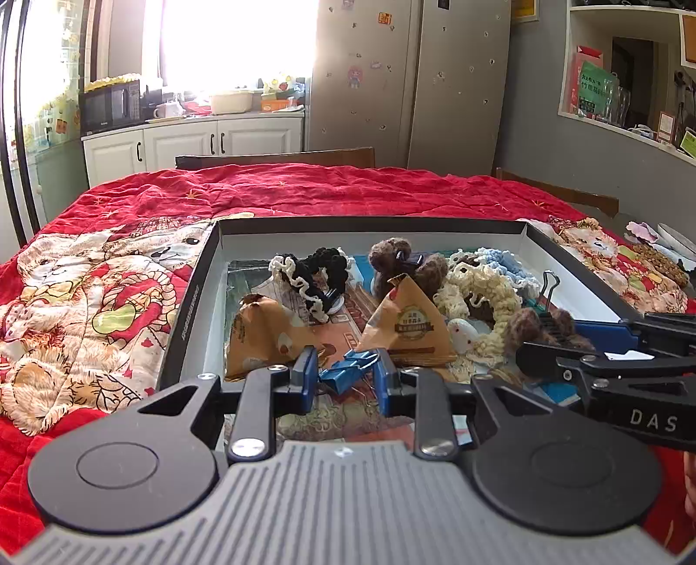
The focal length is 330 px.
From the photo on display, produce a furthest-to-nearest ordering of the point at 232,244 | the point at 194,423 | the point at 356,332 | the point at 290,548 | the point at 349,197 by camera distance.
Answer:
the point at 349,197 → the point at 232,244 → the point at 356,332 → the point at 194,423 → the point at 290,548

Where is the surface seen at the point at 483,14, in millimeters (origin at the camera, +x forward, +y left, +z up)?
(1017, -634, 1201)

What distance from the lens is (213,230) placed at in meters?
0.24

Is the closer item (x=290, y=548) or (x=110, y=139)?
(x=290, y=548)

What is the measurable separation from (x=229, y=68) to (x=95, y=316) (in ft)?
6.90

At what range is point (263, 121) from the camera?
4.970ft

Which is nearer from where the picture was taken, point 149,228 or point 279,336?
point 279,336

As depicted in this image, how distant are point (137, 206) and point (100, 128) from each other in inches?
66.30

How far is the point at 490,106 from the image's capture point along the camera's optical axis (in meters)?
1.27

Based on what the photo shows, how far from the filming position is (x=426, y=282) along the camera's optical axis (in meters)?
0.20

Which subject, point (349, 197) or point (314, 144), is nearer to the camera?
point (349, 197)

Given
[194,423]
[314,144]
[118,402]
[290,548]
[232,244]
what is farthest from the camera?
[314,144]

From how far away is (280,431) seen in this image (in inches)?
5.41

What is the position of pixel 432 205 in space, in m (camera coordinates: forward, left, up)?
(0.439, -0.123, 0.100)

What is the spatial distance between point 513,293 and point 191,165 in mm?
676

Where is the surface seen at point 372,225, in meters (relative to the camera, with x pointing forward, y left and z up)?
(0.284, -0.024, 0.045)

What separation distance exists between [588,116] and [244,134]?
5.292 feet

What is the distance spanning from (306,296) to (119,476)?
0.482 ft

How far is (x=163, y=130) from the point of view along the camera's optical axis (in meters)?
1.42

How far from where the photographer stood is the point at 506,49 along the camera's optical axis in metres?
1.12

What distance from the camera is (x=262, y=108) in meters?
1.61

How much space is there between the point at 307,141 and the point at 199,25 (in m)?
1.34

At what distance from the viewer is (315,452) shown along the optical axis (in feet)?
0.19
